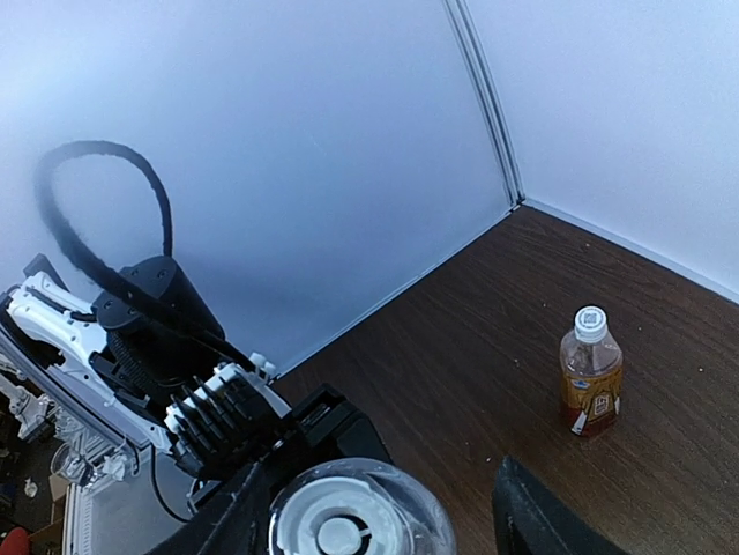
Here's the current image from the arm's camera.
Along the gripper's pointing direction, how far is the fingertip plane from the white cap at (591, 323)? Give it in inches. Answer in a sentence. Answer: Along the tool axis, the white cap at (591, 323) sits beyond the tool tip by 8.1 in.
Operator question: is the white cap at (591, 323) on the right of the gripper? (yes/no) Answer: Yes.
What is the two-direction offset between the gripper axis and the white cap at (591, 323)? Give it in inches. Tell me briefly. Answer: Move 7.5 in right and 3.0 in down.
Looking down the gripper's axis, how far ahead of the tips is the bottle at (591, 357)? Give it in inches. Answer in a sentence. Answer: Along where the gripper points, the separation between its tips and the bottle at (591, 357) is 7.9 in.
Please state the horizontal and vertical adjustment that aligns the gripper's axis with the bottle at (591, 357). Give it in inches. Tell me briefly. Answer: You'd move 7.8 in right and 4.4 in down.
